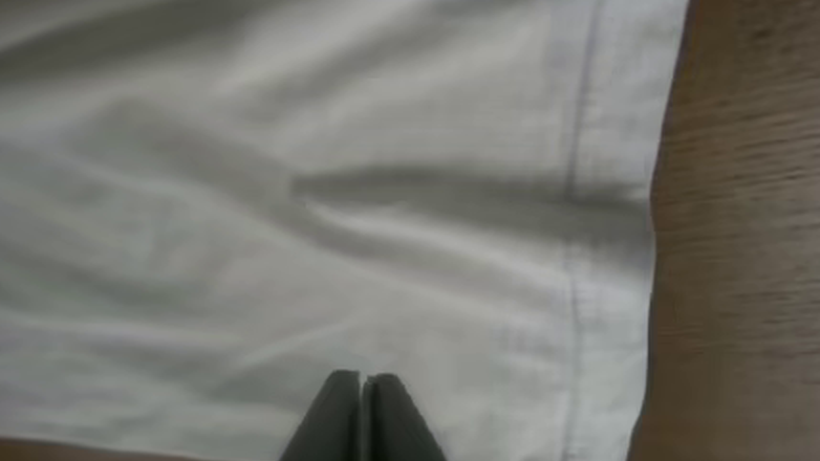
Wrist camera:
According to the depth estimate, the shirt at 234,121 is 7.2 in from the camera.
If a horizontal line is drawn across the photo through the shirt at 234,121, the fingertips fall below it.
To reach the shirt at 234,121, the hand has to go left.
